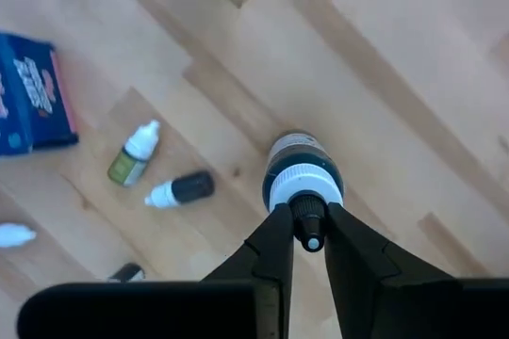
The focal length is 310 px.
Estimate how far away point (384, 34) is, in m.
0.189
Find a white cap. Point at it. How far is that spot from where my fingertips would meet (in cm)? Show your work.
Where the fingertips would meet: at (313, 220), depth ≈ 10.9 cm
White cap: at (161, 199), depth ≈ 20.6 cm
Forward = object depth − fingertip depth = 20.6 − 10.9 = 9.7 cm
Right of the fingertips ≈ -9.3 cm
Down from the fingertips ≈ 0.2 cm
Total distance = √(forward² + right² + down²) = √(9.7² + (-9.3)² + 0.2²) = 13.4 cm
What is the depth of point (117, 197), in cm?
22.6
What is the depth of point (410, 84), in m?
0.192
